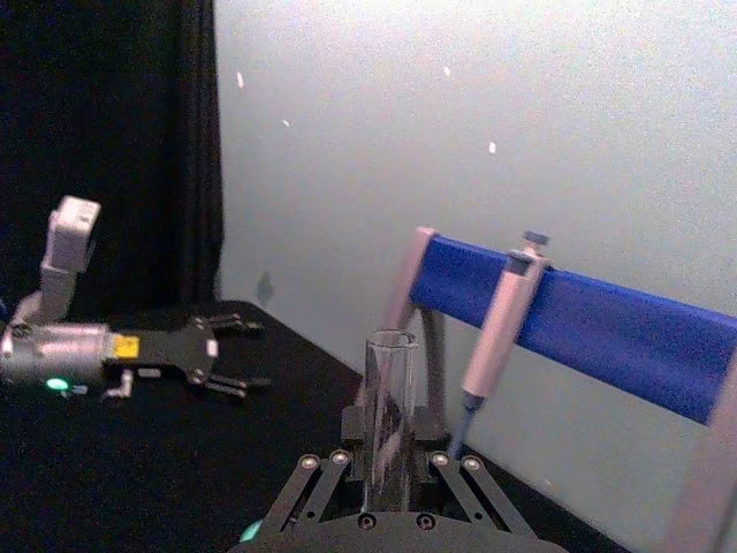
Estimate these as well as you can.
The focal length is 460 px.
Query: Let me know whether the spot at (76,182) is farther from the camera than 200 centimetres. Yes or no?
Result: no
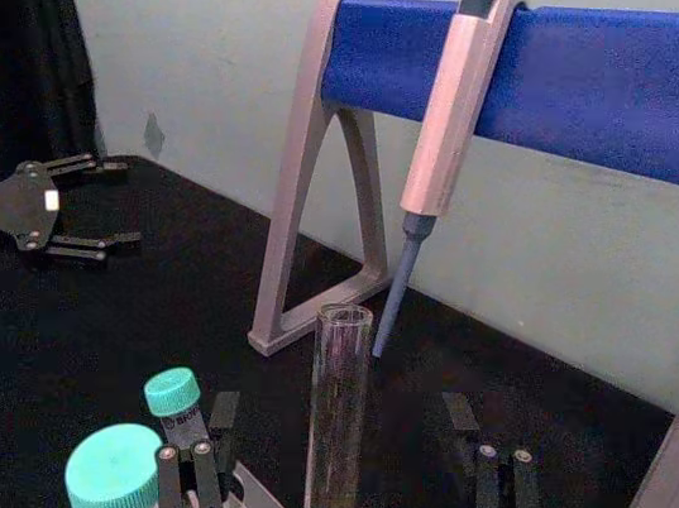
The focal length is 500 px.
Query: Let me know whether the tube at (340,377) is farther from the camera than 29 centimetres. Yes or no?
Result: no
